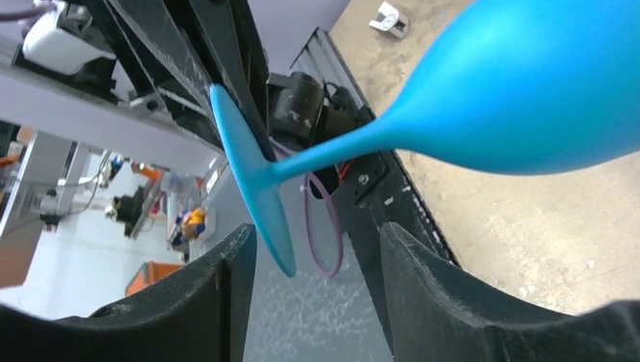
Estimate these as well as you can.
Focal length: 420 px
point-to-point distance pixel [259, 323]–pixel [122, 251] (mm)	2622
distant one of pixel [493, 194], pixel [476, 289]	pixel [493, 194]
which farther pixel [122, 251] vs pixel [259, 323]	pixel [122, 251]
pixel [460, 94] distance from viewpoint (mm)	126
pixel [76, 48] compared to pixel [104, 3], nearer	pixel [104, 3]
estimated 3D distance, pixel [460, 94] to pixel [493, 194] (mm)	302
